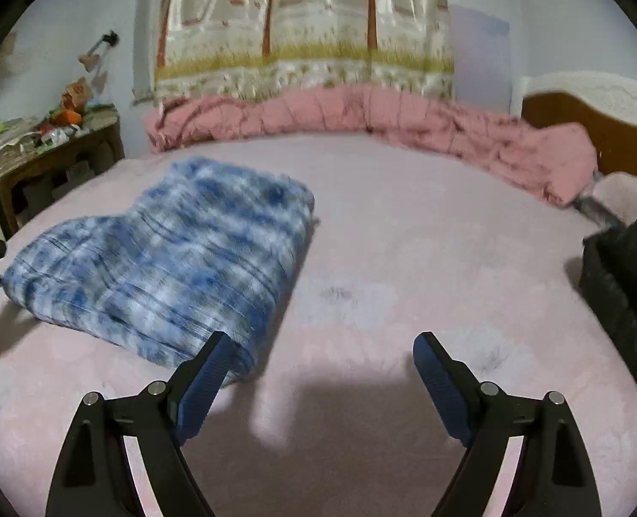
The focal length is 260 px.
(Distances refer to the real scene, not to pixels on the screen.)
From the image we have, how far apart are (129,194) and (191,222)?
45.4 cm

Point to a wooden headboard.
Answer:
(591, 118)

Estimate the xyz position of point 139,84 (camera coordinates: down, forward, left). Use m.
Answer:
(-1.108, 1.073, 1.133)

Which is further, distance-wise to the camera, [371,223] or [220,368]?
[371,223]

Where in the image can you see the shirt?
(175, 258)

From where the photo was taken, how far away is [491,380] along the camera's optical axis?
0.121 m

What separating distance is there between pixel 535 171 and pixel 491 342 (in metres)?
0.596

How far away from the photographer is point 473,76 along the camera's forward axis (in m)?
0.958

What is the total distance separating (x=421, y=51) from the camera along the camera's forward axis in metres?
0.898

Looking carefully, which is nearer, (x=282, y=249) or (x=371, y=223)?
(x=282, y=249)

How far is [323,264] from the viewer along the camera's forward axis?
23.5 centimetres

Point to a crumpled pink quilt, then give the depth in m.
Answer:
(366, 118), 0.870 m

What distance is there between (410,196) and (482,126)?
52.9 cm

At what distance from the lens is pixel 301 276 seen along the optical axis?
220 mm

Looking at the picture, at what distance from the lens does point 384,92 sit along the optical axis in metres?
0.821

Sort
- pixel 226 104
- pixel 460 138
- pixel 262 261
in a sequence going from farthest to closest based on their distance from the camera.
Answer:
pixel 226 104 > pixel 460 138 > pixel 262 261

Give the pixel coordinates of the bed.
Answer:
(409, 249)

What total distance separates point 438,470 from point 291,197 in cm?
24.2

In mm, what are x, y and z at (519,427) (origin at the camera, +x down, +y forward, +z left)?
(48, 46, -58)

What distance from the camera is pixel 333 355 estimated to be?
0.496 ft

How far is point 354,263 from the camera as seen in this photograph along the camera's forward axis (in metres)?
0.234
